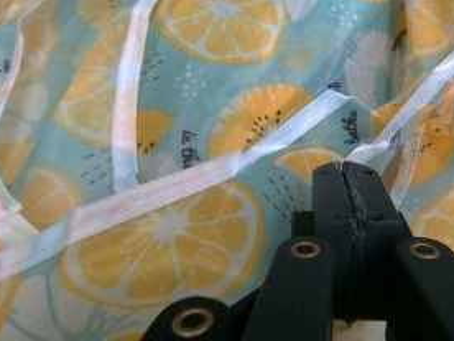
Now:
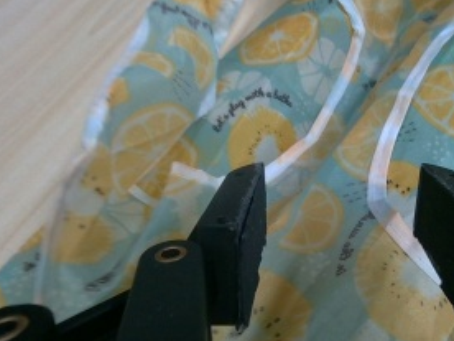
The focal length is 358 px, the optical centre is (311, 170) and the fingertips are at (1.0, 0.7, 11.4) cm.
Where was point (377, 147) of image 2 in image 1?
[117, 96]
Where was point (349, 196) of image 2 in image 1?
[89, 175]
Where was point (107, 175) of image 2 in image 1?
out of view
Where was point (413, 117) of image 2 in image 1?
[158, 45]
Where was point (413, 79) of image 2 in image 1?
out of view
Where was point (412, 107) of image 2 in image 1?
[153, 30]
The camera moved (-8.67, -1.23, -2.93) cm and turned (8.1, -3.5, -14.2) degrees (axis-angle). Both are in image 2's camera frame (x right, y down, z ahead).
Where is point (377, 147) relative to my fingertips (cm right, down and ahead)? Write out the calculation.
In image 1: (117, 96)
Lens distortion: small
Corrected for the turn = (117, 96) rotated by (-8.1, 3.5, 14.2) degrees = (165, 109)
Parallax in x = 165 − 377 = -212 px
Pixels from centre = 165 − 311 = -146 px
Depth = (focal length × move right − pixels from centre × move ahead) / parallax = (358 × (-8.67) − (-146) × (-2.93)) / (-212) = (-3103.86 − 427.78) / (-212) = -3531.64 / (-212) = 16.7 cm
Right of the camera = (x − centre x) × depth / focal length = (377 − 311) × 16.7 / 358 = 3.1 cm
Down from the camera = (y − centre y) × depth / focal length = (147 − 170) × 16.7 / 358 = -1.1 cm
From the fingertips = (right, down, depth) − fingertips = (3.1, -1.1, 16.7) − (1.0, 0.7, 11.4) = (2.1, -1.8, 5.3) cm
Between the fingers? no
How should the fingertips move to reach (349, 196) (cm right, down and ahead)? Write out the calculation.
In image 1: (89, 175)
Lens distortion: small
Corrected for the turn = (89, 175) rotated by (-8.1, 3.5, 14.2) degrees = (117, 174)
Parallax in x = 117 − 349 = -232 px
Pixels from centre = 117 − 311 = -194 px
Depth = (focal length × move right − pixels from centre × move ahead) / parallax = (358 × (-8.67) − (-194) × (-2.93)) / (-232) = (-3103.86 − 568.42) / (-232) = -3672.28 / (-232) = 15.8 cm
Right of the camera = (x − centre x) × depth / focal length = (349 − 311) × 15.8 / 358 = 1.7 cm
Down from the camera = (y − centre y) × depth / focal length = (196 − 170) × 15.8 / 358 = 1.1 cm
From the fingertips = (right, down, depth) − fingertips = (1.7, 1.1, 15.8) − (1.0, 0.7, 11.4) = (0.7, 0.4, 4.4) cm
Between the fingers? no
